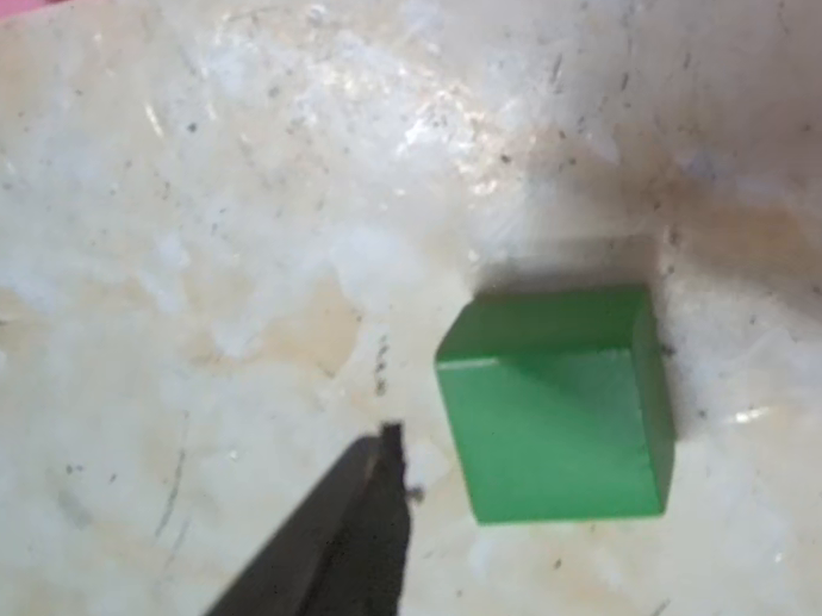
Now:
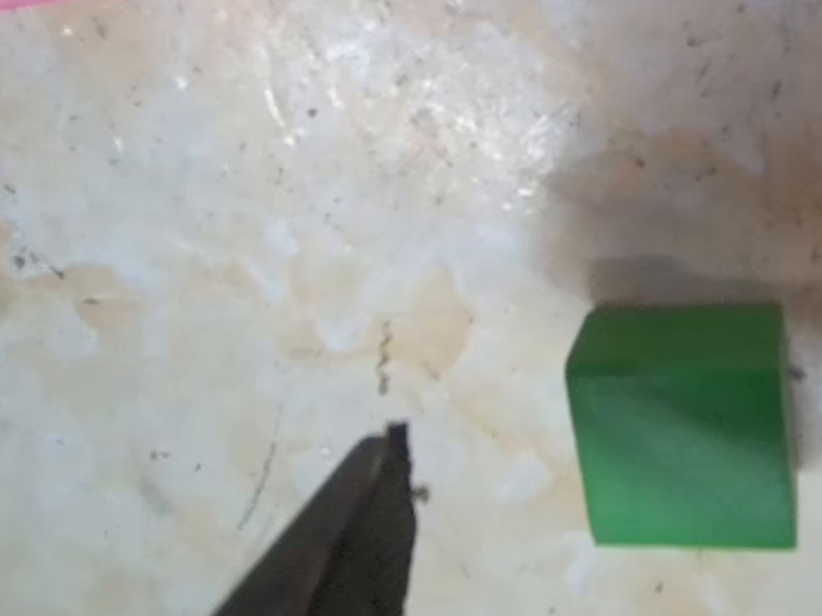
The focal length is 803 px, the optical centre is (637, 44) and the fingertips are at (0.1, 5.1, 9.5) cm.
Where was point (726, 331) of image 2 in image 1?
[599, 314]
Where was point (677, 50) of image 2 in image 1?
[529, 49]
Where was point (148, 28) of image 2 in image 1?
[29, 54]
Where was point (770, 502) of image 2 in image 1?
[651, 473]
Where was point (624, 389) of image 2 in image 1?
[508, 375]
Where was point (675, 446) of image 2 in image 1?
[559, 426]
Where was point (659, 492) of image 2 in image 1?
[545, 471]
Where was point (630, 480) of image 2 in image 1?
[518, 461]
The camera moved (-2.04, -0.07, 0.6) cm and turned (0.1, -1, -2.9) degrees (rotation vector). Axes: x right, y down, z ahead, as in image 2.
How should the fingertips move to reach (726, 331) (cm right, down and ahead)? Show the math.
Match in image 1: (599, 314)
Lens distortion: small
Without the rotation = (599, 314) rotated by (-0.1, 1, 2.9) degrees = (599, 313)
Parallax in x = 599 - 726 = -127 px
Pixels from centre = 599 - 637 = -38 px
Depth = (focal length · move right - pixels from centre · move ahead) / parallax = (803 · (-2.04) - (-38) · 0.6) / (-127) = (-1638.12 - (-22.8)) / (-127) = -1615.32 / (-127) = 12.7 cm
Right of the camera ≈ 1.4 cm
Down from the camera ≈ 4.3 cm
Offset = (right, down, depth) - fingertips = (1.4, 4.3, 12.7) - (0.1, 5.1, 9.5) = (1.3, -0.8, 3.2) cm
Between the fingers? no
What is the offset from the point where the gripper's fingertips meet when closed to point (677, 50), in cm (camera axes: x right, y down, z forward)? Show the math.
Match in image 1: (529, 49)
Lens distortion: small
Without the rotation = (529, 49) rotated by (-0.1, 1, 2.9) degrees = (543, 45)
Parallax in x = 543 - 677 = -134 px
Pixels from centre = 543 - 637 = -94 px
Depth = (focal length · move right - pixels from centre · move ahead) / parallax = (803 · (-2.04) - (-94) · 0.6) / (-134) = (-1638.12 - (-56.4)) / (-134) = -1581.72 / (-134) = 11.8 cm
Right of the camera = (x - centre x) · depth / focal length = (677 - 637) · 11.8 / 803 = 0.6 cm
Down from the camera = (y - centre y) · depth / focal length = (50 - 44) · 11.8 / 803 = 0.1 cm
Offset = (right, down, depth) - fingertips = (0.6, 0.1, 11.8) - (0.1, 5.1, 9.5) = (0.5, -5.0, 2.3) cm
Between the fingers? no
